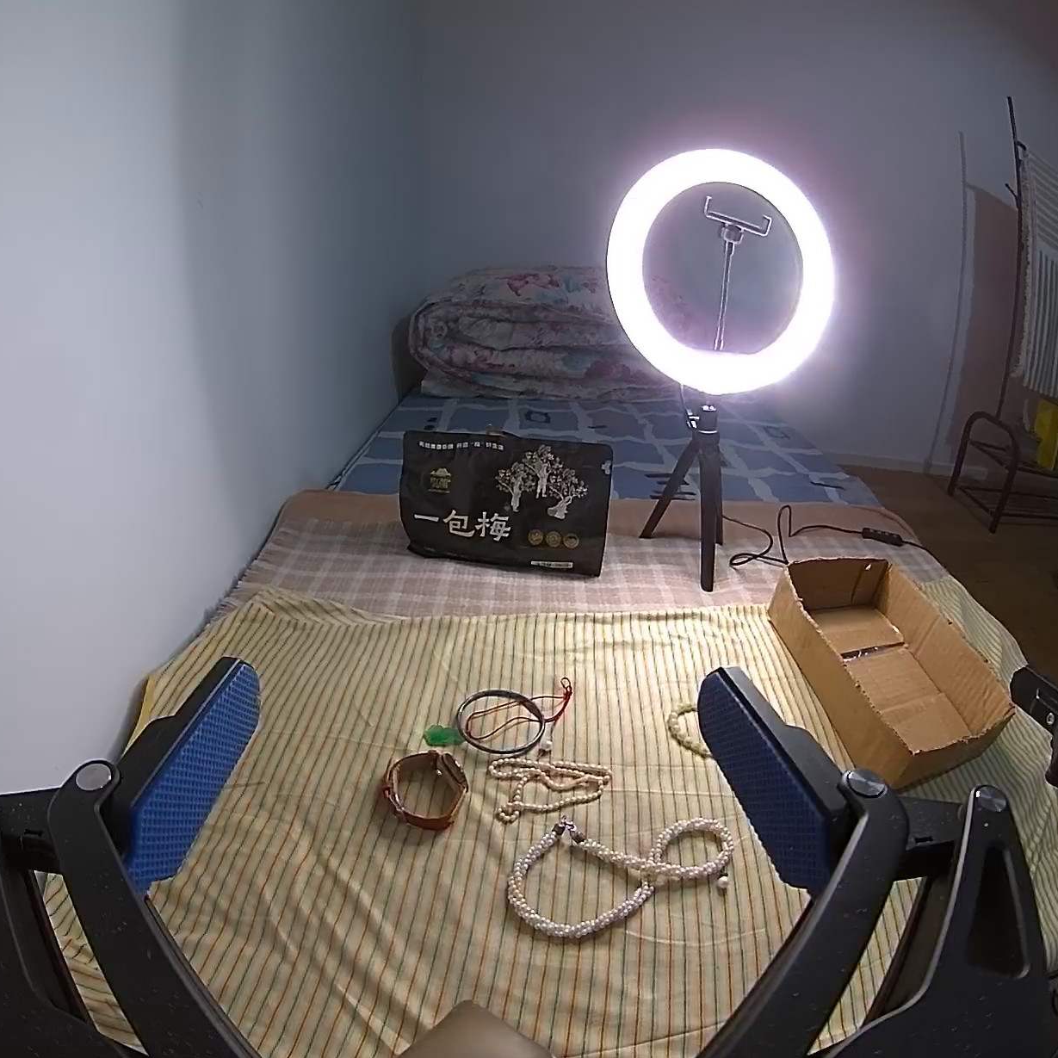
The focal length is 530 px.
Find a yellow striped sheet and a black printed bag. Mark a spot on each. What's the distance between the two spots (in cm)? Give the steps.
Yellow striped sheet: pixel (335, 929), depth ≈ 24.3 cm
Black printed bag: pixel (479, 498), depth ≈ 59.2 cm
Difference in the image plane ≈ 28.6 cm
Depth difference = 59.2 − 24.3 = 34.9 cm
Distance = √(difference in the image plane² + depth difference²) = √(28.6² + 34.9²) = 45.1 cm
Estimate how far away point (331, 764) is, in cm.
36.0
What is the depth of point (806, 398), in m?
1.719
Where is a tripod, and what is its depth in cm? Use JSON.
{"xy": [703, 423], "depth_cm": 54.6}
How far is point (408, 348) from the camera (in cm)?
138.2
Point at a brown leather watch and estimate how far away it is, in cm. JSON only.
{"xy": [445, 766], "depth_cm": 34.7}
